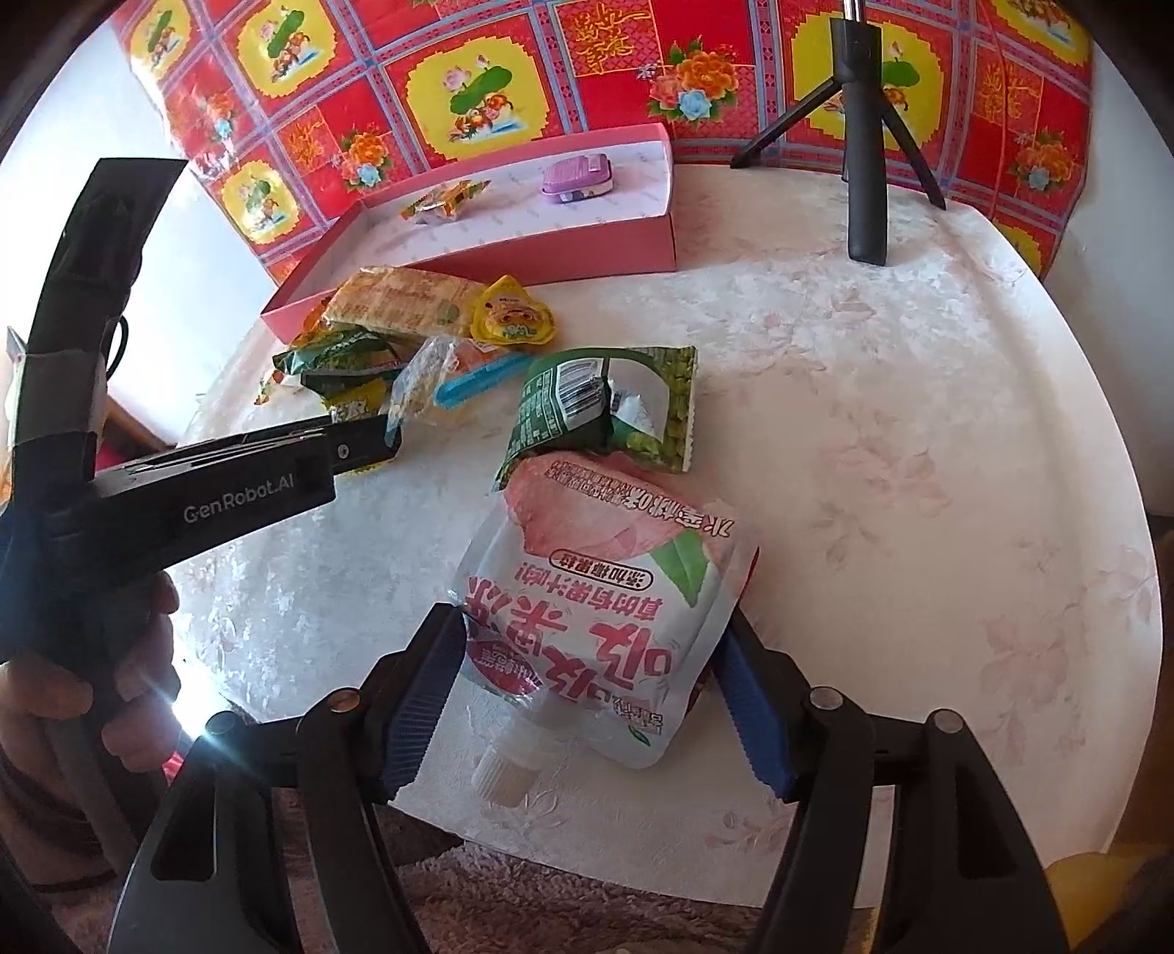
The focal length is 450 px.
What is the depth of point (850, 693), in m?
0.102
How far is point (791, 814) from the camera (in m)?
0.090
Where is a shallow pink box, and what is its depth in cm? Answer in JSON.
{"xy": [527, 246], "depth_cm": 19.1}
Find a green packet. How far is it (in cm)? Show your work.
Position in the image: (585, 398)
Edges: (516, 420), (693, 404)
Span in the image = sqrt((693 - 516)^2 + (420 - 404)^2) = 178 px
Physical span ≈ 5.4 cm
Distance from the camera = focal length * physical span / span in the image = 450 * 5.4 / 178 = 13.7 cm
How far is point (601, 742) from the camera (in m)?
0.103
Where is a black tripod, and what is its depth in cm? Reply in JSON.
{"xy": [870, 187], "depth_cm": 16.0}
